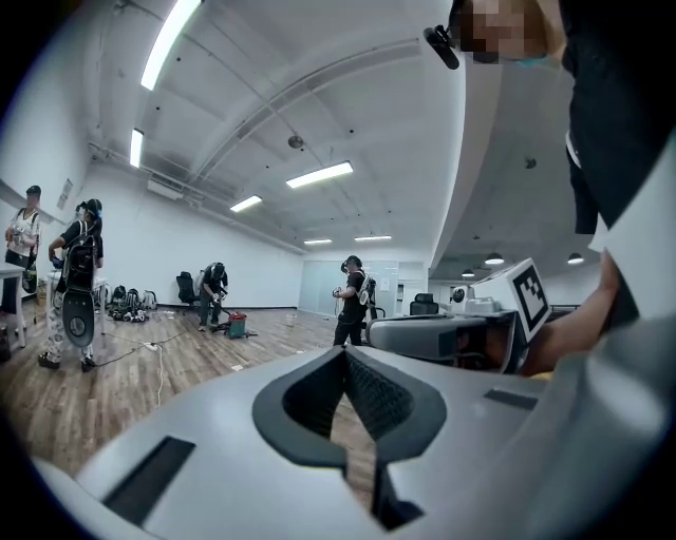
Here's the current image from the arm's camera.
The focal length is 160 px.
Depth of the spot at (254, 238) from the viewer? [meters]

Estimated at 5.411 m.

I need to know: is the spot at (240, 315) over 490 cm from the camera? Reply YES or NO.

NO

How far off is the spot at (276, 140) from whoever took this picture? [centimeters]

About 244.4 cm from the camera.

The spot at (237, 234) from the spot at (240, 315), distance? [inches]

I'd say 133.5 in.

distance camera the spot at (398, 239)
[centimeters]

Approximately 582.1 cm.

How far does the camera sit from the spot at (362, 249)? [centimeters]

I'd say 628.3 cm.

